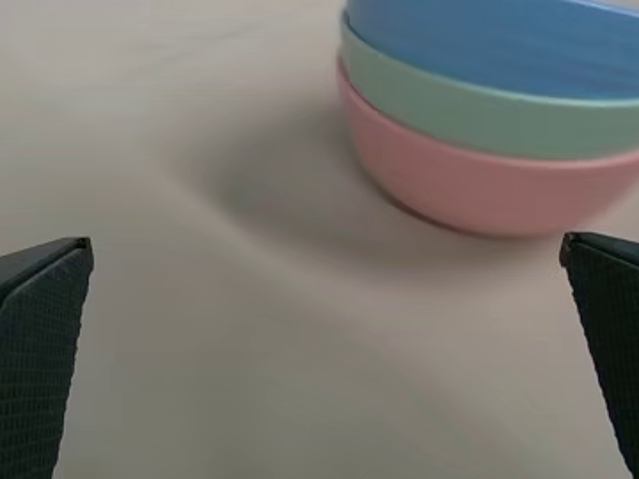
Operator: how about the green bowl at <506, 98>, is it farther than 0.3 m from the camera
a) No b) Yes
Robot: a) No
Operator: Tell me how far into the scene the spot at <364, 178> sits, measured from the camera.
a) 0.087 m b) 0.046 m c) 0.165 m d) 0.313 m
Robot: d) 0.313 m
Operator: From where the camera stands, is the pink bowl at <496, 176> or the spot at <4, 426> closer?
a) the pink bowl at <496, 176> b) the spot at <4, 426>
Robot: b) the spot at <4, 426>
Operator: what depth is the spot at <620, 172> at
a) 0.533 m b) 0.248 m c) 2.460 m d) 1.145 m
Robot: b) 0.248 m
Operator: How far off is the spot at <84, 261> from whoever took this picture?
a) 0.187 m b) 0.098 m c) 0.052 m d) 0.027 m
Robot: b) 0.098 m
